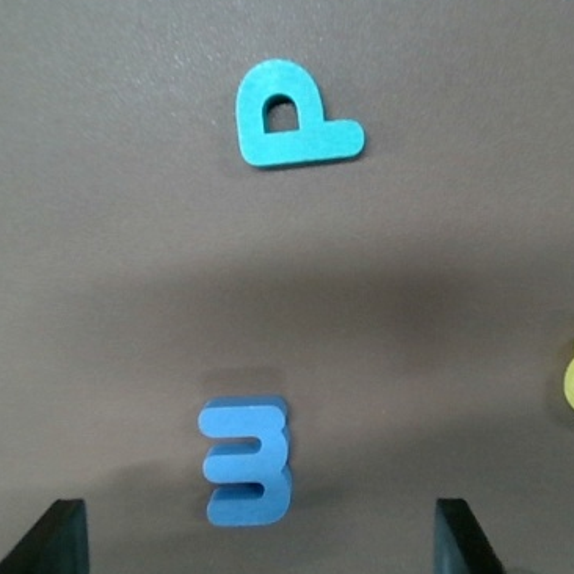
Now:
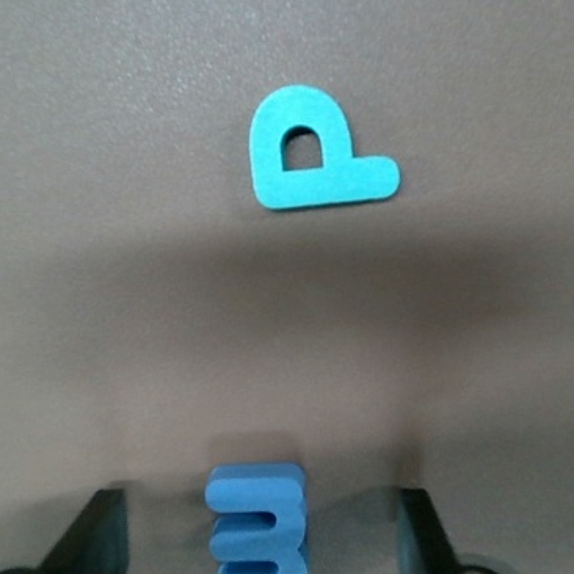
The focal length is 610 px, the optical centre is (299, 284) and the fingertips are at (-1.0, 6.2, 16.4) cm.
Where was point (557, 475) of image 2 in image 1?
[511, 407]
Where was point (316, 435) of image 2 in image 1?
[296, 368]
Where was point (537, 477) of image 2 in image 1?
[493, 408]
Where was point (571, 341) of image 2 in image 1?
[520, 285]
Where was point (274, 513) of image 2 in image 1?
[259, 438]
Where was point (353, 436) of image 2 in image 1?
[330, 370]
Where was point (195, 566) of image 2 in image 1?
[191, 491]
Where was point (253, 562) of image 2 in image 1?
[242, 483]
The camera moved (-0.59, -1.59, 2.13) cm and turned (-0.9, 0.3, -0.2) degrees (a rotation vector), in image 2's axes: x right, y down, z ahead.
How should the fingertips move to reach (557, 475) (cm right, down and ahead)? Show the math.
Match in image 1: (511, 407)
Lens distortion: small
Without the rotation = (511, 407) rotated by (0.9, -0.3, 0.2) degrees = (506, 398)
Disparity in y = 398 - 475 = -77 px
Pixels from centre = 398 - 284 = 114 px
Depth = (focal length * move down - pixels from centre * move ahead) / disparity = (610 * (-1.59) - 114 * 2.13) / (-77) = (-969.9 - 242.82) / (-77) = -1212.72 / (-77) = 15.7 cm
Right of the camera = (x - centre x) * depth / focal length = (557 - 299) * 15.7 / 610 = 6.6 cm
Down from the camera = (y - centre y) * depth / focal length = (475 - 284) * 15.7 / 610 = 4.9 cm
Offset = (right, down, depth) - fingertips = (6.6, 4.9, 15.7) - (-1.0, 6.2, 16.4) = (7.6, -1.3, -0.7) cm
Would the fingertips close on that exact spot? no
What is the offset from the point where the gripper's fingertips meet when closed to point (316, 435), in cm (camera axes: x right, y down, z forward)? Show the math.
Match in image 1: (296, 368)
Lens distortion: small
Without the rotation = (296, 368) rotated by (0.9, -0.3, 0.2) degrees = (293, 358)
Disparity in y = 358 - 435 = -77 px
Pixels from centre = 358 - 284 = 74 px
Depth = (focal length * move down - pixels from centre * move ahead) / disparity = (610 * (-1.59) - 74 * 2.13) / (-77) = (-969.9 - 157.62) / (-77) = -1127.52 / (-77) = 14.6 cm
Right of the camera = (x - centre x) * depth / focal length = (316 - 299) * 14.6 / 610 = 0.4 cm
Down from the camera = (y - centre y) * depth / focal length = (435 - 284) * 14.6 / 610 = 3.6 cm
Offset = (right, down, depth) - fingertips = (0.4, 3.6, 14.6) - (-1.0, 6.2, 16.4) = (1.4, -2.6, -1.8) cm
Would the fingertips close on that exact spot? no
